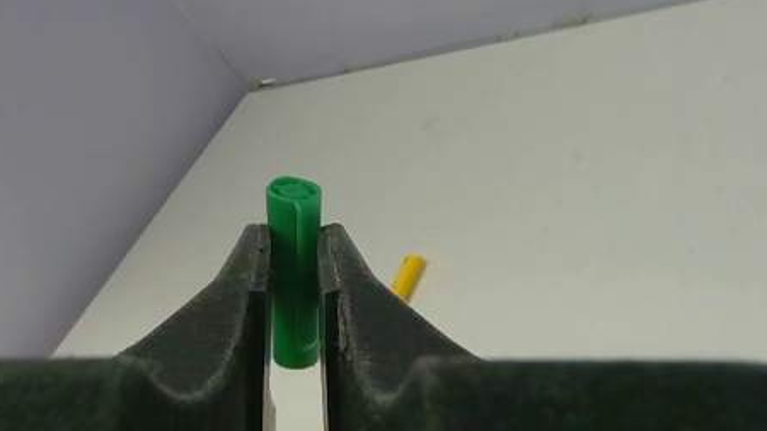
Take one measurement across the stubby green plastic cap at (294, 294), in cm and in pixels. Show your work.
Real size ≈ 4.2 cm
Edges: (294, 178), (294, 368)
Apparent size = 368 − 178 = 190 px
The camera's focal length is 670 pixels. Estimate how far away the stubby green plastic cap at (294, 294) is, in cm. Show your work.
Distance = focal length × real size ÷ apparent size = 670 × 4.2 ÷ 190 = 14.8 cm
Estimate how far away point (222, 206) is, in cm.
78.1
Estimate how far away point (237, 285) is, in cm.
10.5
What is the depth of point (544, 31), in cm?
68.2
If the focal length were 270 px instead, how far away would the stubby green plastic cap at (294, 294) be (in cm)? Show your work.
Distance = focal length × real size ÷ apparent size = 270 × 4.2 ÷ 190 = 6.0 cm
